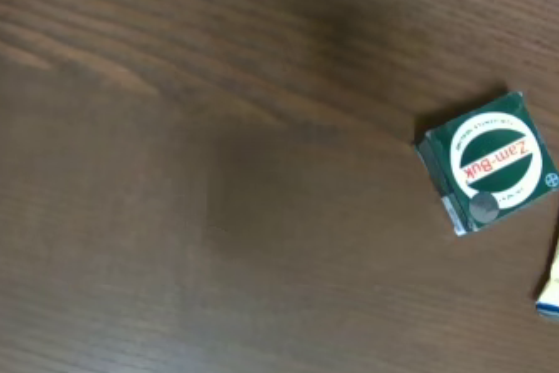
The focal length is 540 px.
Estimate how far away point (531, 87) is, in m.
0.338
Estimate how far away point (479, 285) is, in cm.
32.6
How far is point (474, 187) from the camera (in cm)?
30.3
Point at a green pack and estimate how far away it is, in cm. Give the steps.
Location: (486, 157)
Edges: (437, 188), (541, 139)
Size in the image = √((541 − 437)² + (188 − 139)²) = 115 px
Physical size ≈ 6.6 cm
Depth = focal length × physical size / size in the image = 540 × 6.6 / 115 = 31.0 cm
